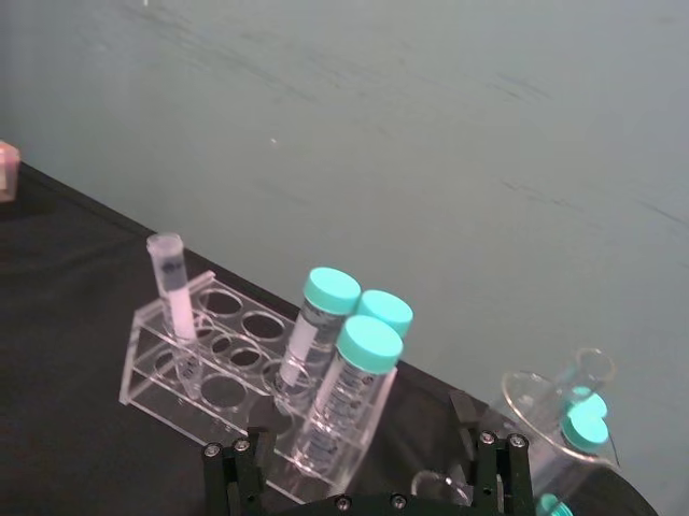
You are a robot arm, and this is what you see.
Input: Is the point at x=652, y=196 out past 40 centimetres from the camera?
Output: yep
